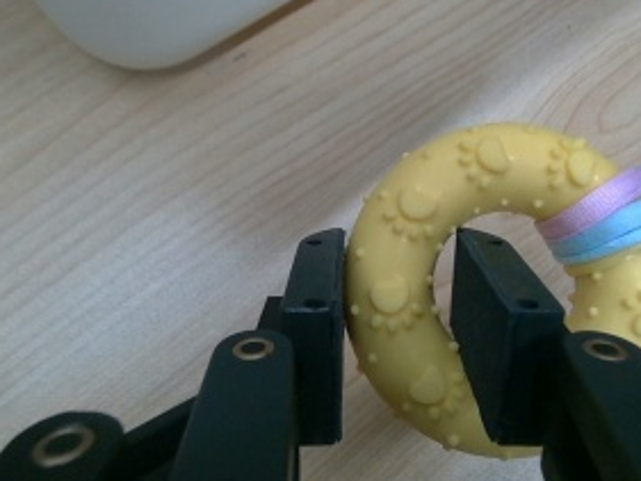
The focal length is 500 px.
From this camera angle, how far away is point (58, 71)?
0.624ft

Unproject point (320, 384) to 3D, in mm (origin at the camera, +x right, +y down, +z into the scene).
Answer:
(0, 21, 74)

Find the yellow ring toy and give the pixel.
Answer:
[393, 297]

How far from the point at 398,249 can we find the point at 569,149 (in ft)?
0.112

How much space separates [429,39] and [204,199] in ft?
0.344

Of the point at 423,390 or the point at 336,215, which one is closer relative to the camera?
the point at 423,390

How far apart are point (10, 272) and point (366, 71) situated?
0.140 m

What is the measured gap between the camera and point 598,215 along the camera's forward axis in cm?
8.0

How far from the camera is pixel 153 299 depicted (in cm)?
16.1

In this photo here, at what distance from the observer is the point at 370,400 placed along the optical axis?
0.148m

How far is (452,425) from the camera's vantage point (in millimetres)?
82

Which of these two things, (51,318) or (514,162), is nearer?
(514,162)

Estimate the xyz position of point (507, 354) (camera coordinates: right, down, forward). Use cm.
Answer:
(2.7, 1.6, 7.0)

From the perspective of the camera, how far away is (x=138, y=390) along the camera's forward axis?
0.153 m

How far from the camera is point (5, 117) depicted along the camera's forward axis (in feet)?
0.606

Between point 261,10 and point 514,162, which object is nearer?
point 514,162

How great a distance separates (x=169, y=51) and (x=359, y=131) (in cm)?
7.0

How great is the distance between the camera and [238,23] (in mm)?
178
